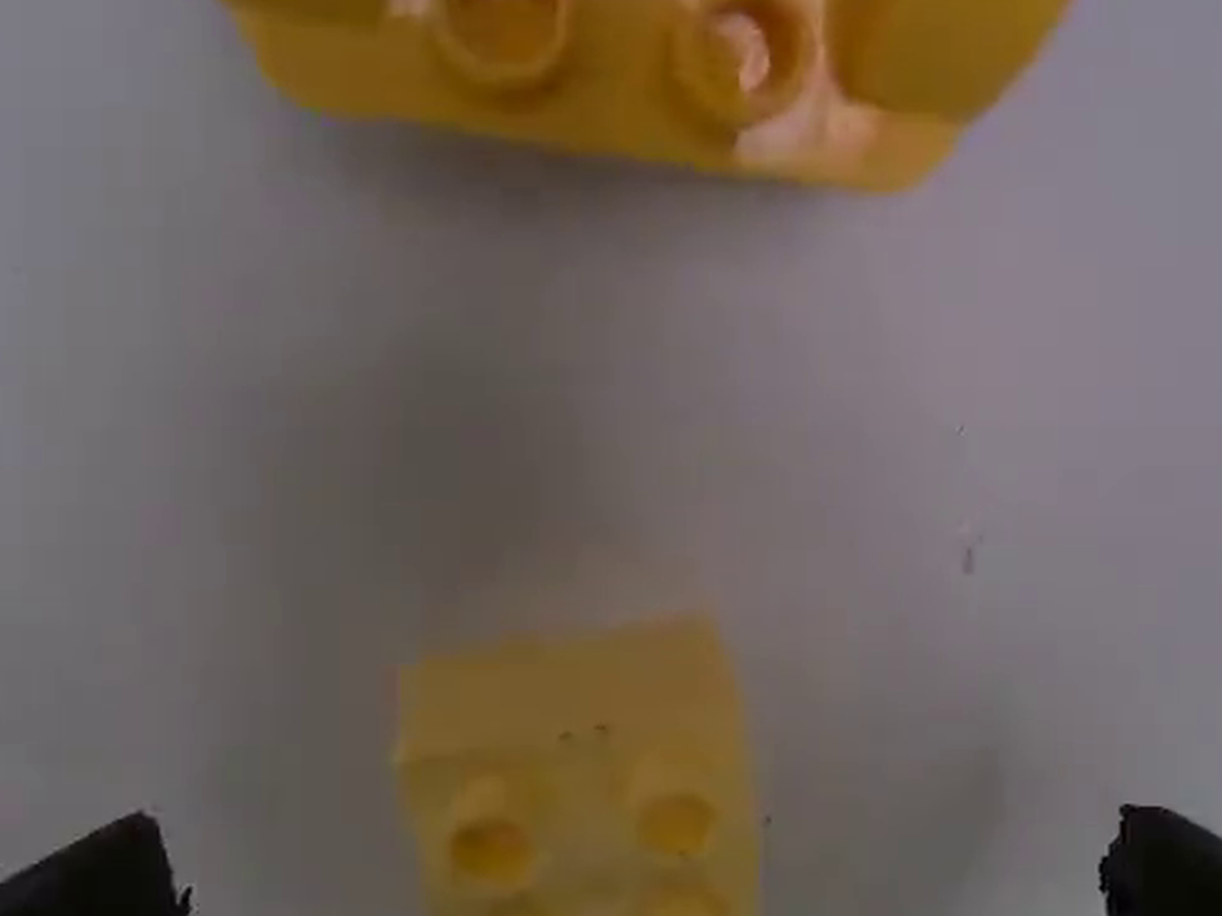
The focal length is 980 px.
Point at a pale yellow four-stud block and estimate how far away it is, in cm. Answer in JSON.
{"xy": [586, 845], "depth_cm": 8.8}
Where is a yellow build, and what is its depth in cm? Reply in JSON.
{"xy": [670, 70], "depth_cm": 7.0}
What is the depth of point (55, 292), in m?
0.087
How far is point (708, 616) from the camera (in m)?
0.105
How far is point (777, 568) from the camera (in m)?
0.105
